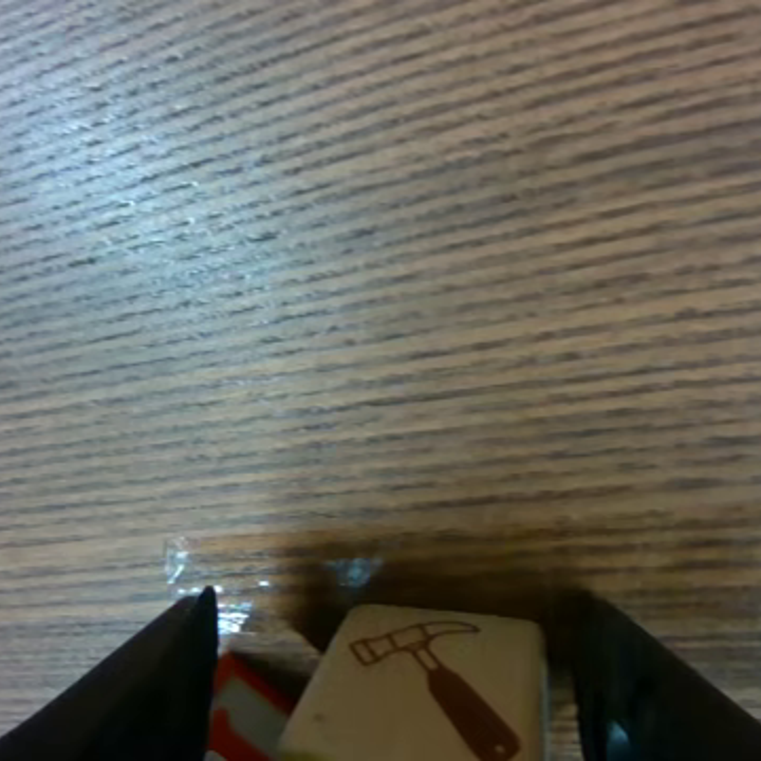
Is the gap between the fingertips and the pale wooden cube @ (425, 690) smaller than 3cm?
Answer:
Yep
